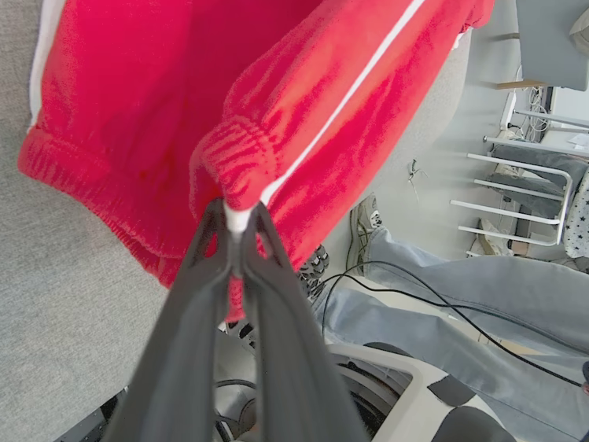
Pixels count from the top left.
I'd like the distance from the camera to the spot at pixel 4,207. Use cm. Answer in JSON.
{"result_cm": 14.3}
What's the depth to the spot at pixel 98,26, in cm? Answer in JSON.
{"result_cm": 15.0}
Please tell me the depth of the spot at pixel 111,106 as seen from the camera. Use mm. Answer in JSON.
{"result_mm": 164}
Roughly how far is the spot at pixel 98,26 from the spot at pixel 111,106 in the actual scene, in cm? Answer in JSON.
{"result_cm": 3.5}
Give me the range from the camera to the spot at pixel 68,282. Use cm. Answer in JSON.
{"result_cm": 18.1}
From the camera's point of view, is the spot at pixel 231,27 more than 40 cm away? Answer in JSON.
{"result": false}
